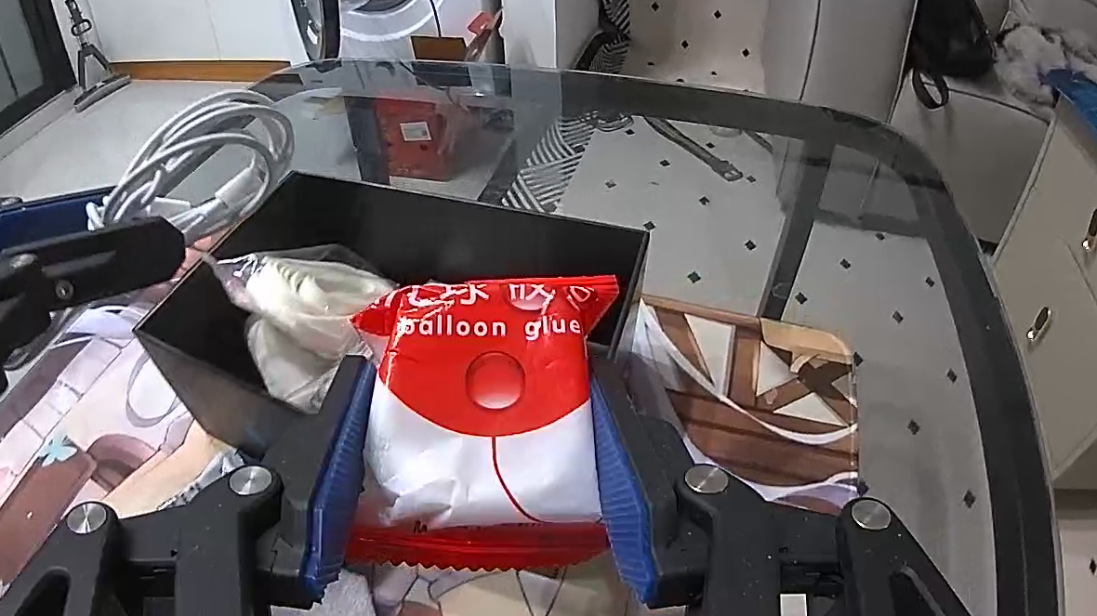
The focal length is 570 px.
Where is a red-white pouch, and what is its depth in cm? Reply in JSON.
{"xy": [482, 423], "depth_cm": 10.3}
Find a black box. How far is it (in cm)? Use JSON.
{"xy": [415, 238], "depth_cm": 26.8}
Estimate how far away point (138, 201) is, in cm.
15.2
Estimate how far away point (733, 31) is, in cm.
153.7
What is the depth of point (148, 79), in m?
2.00
